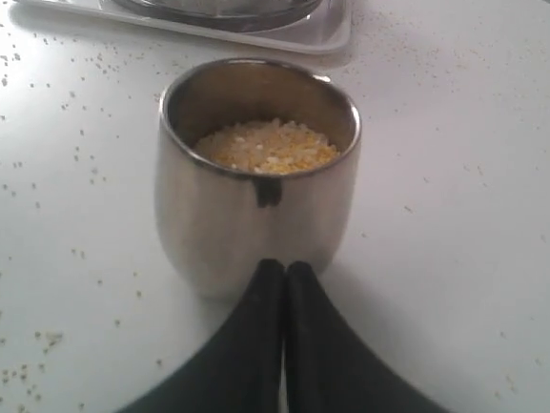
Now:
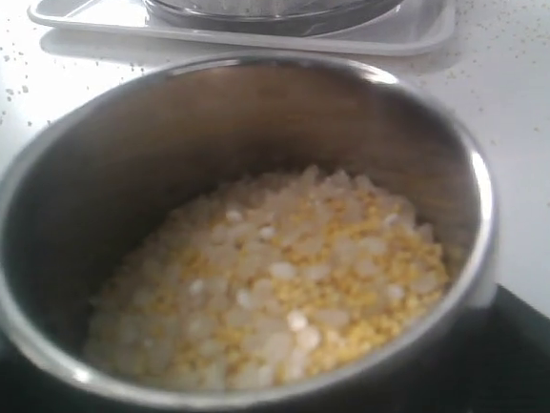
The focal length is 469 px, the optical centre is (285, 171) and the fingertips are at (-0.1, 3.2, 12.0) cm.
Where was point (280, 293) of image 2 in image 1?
[273, 168]
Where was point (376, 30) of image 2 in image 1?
[293, 32]
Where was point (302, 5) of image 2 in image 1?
[239, 9]
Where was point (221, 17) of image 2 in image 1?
[176, 11]
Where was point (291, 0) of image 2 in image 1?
[230, 4]
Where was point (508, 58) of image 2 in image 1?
[383, 61]
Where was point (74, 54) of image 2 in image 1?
[49, 30]
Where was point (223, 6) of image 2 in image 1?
[181, 3]
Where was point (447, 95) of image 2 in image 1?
[343, 84]
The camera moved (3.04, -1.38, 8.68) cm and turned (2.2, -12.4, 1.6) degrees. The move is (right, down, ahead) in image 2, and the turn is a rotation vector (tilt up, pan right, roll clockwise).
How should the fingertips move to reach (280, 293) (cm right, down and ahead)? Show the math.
Same point in image 1: (273, 168)
Lens distortion: small
Corrected for the turn = (273, 168) rotated by (-2.2, 12.4, -1.6) degrees = (376, 185)
Disparity in y = 185 - 293 = -108 px
Pixels from centre = 185 - 171 = 14 px
Depth = (focal length * move down - pixels from centre * move ahead) / disparity = (469 * (-1.38) - 14 * 8.68) / (-108) = (-647.22 - 121.52) / (-108) = -768.74 / (-108) = 7.1 cm
Right of the camera = (x - centre x) * depth / focal length = (280 - 285) * 7.1 / 469 = -0.1 cm
Down from the camera = (y - centre y) * depth / focal length = (293 - 171) * 7.1 / 469 = 1.8 cm
From the fingertips = (right, down, depth) - fingertips = (-0.1, 1.8, 7.1) - (-0.1, 3.2, 12.0) = (0.0, -1.4, -4.9) cm
Between the fingers? no
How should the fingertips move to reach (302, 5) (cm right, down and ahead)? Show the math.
Same point in image 1: (239, 9)
Lens distortion: small
Corrected for the turn = (239, 9) rotated by (-2.2, 12.4, -1.6) degrees = (337, 29)
Disparity in x = 337 - 302 = 35 px
Pixels from centre = 337 - 285 = 52 px
Depth = (focal length * move right - pixels from centre * move ahead) / disparity = (469 * 3.04 - 52 * 8.68) / 35 = (1425.76 - 451.36) / 35 = 974.4 / 35 = 27.8 cm
Right of the camera = (x - centre x) * depth / focal length = (302 - 285) * 27.8 / 469 = 1.0 cm
Down from the camera = (y - centre y) * depth / focal length = (5 - 171) * 27.8 / 469 = -9.8 cm
From the fingertips = (right, down, depth) - fingertips = (1.0, -9.8, 27.8) - (-0.1, 3.2, 12.0) = (1.1, -13.0, 15.8) cm
Between the fingers? no
